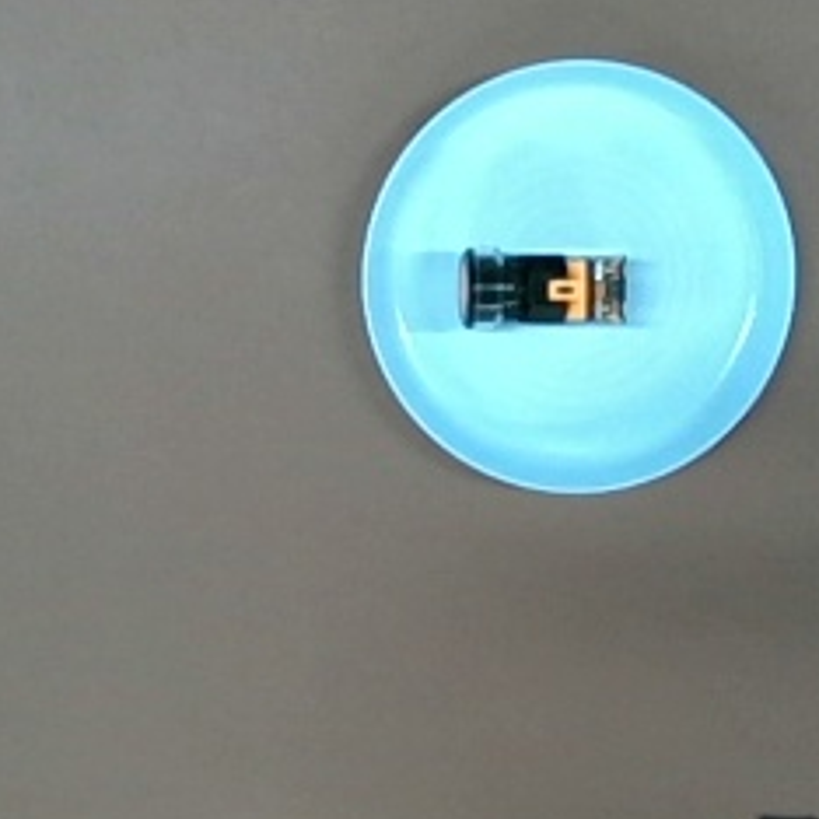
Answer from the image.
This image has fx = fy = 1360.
**Tell me how wide the blue plate seen at [495, 414] is.**
187 mm.

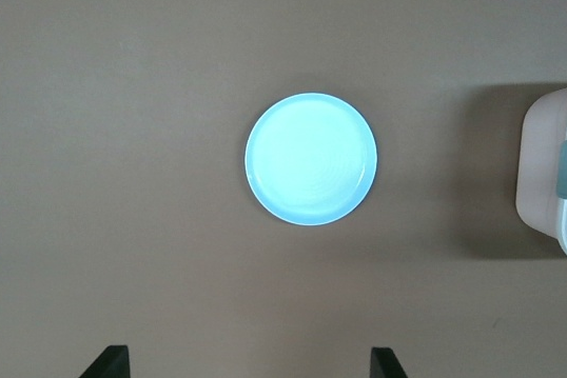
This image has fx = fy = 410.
**Tell me how wide the light blue plate seen at [312, 159] is.**
186 mm.

